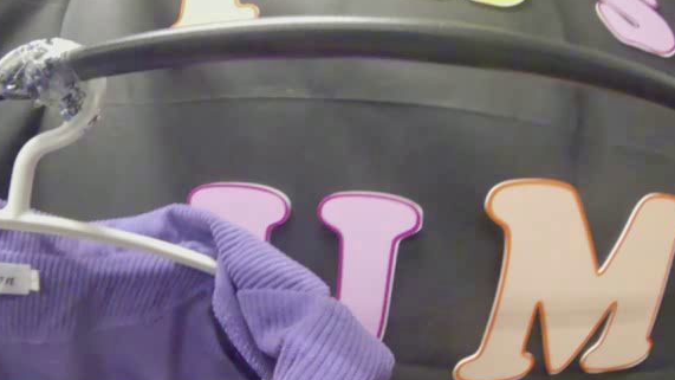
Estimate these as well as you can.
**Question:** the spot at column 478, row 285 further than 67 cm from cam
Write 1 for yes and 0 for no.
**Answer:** 0

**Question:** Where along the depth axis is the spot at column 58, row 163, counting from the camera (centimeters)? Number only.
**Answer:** 53.2

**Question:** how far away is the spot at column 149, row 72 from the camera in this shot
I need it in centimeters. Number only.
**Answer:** 54.0

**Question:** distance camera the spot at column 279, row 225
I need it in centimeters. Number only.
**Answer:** 48.0

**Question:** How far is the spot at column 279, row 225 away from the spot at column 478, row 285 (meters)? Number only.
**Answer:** 0.266

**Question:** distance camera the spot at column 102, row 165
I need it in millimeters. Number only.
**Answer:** 529

